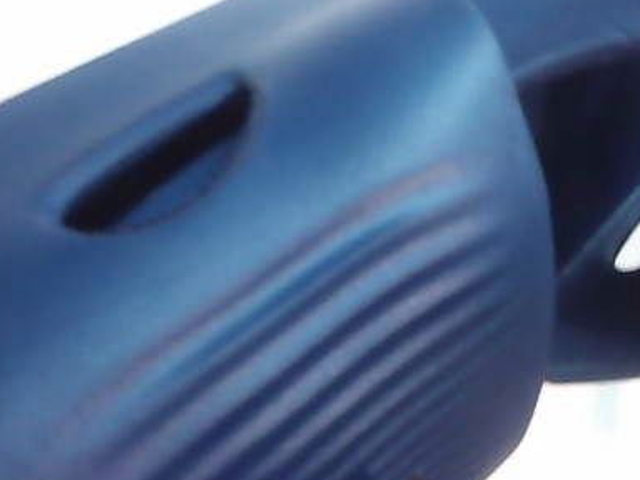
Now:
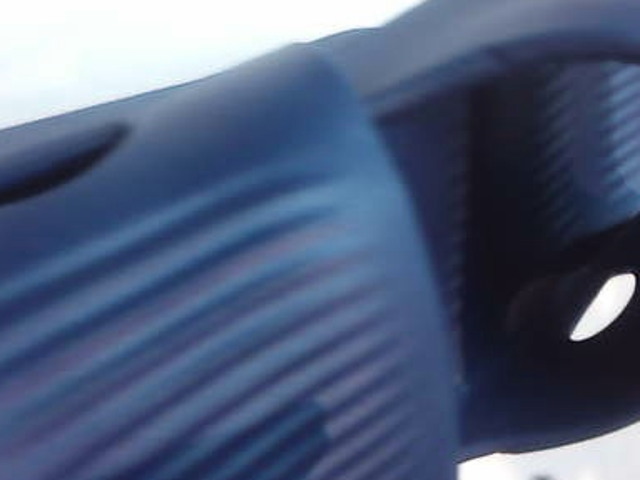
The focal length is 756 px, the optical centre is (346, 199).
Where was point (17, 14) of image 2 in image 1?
out of view
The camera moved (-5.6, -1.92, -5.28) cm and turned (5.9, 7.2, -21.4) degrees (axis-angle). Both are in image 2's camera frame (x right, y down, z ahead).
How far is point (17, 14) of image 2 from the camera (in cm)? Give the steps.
In image 1: out of view, so can't triangulate
Depth by eye: about 17.6 cm
